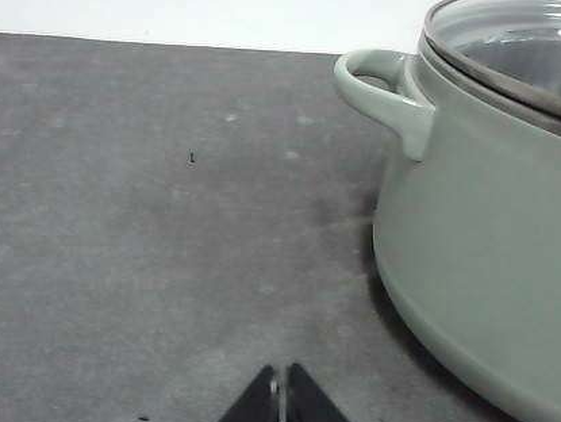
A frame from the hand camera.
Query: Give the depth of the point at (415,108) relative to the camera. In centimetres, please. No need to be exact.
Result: 25 centimetres, roughly.
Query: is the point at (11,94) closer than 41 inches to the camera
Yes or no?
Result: Yes
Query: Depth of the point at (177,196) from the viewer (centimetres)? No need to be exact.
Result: The point at (177,196) sits about 42 centimetres away.
